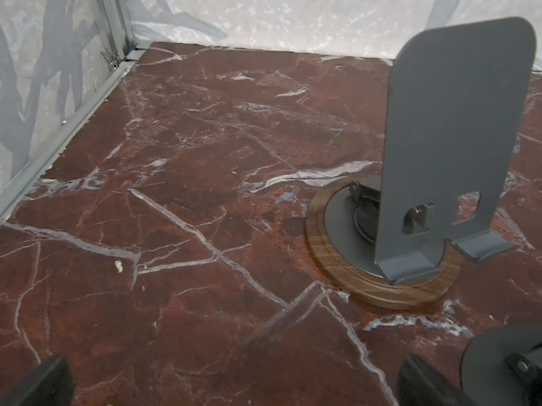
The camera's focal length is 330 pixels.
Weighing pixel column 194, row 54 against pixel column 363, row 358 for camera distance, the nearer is pixel column 363, row 358.
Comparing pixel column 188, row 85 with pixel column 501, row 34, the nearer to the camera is pixel column 501, row 34.
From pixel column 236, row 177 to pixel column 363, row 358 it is 14 cm.
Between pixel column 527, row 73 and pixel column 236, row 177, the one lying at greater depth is pixel column 236, row 177.
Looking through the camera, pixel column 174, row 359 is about 17 cm away.
